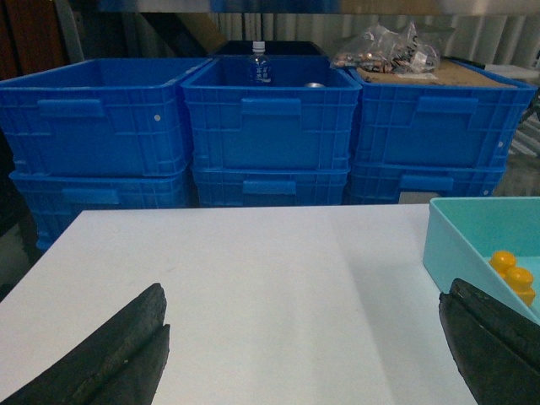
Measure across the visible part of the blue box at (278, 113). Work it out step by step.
Actual size ≈ 28.3 cm
Edges: (191, 113), (352, 113)
Size in pixels = 352 - 191 = 161 px
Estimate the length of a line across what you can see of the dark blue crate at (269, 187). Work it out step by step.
Actual size ≈ 28.7 cm
Edges: (197, 186), (342, 189)
Size in pixels = √((342 - 197)² + (189 - 186)²) = 145 px
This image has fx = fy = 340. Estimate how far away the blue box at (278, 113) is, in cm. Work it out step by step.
Depth = focal length × actual size / size in pixels = 340 × 28.3 / 161 = 59.8 cm
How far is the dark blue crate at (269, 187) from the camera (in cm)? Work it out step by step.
Depth = focal length × actual size / size in pixels = 340 × 28.7 / 145 = 67.3 cm
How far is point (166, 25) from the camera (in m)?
1.28
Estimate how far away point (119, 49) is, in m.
1.12
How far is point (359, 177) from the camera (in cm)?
70.4
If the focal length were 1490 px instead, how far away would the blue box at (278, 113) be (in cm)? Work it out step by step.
Depth = focal length × actual size / size in pixels = 1490 × 28.3 / 161 = 261.9 cm
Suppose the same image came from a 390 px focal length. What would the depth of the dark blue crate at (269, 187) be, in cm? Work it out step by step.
Depth = focal length × actual size / size in pixels = 390 × 28.7 / 145 = 77.2 cm
